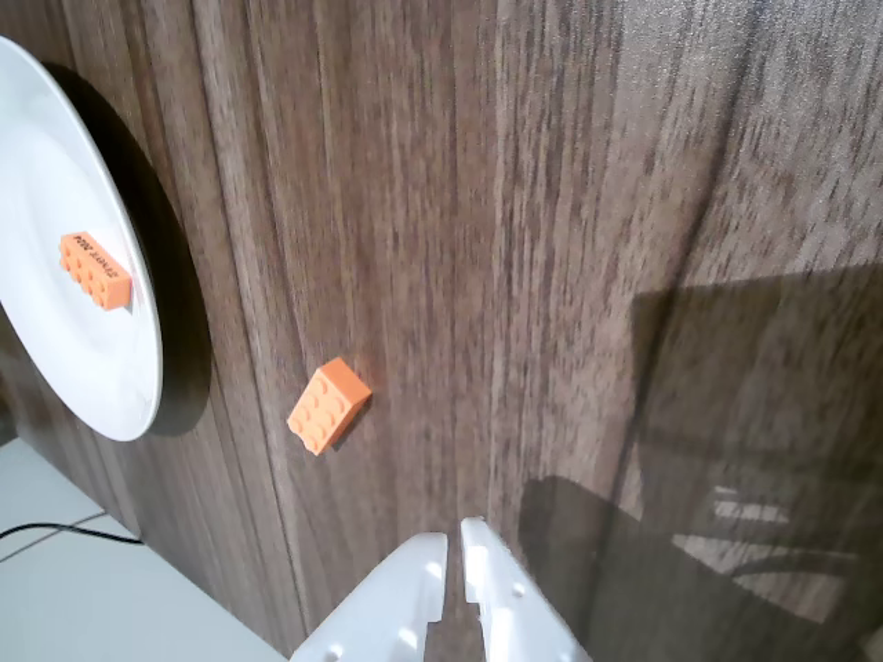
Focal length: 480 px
Pushing the white plate @ <100, 357> to the orange lego block @ <335, 393> moves it, in depth from the camera, closer
Carrying the white plate @ <100, 357> to the orange lego block @ <335, 393> means a horizontal move to the right in the frame.
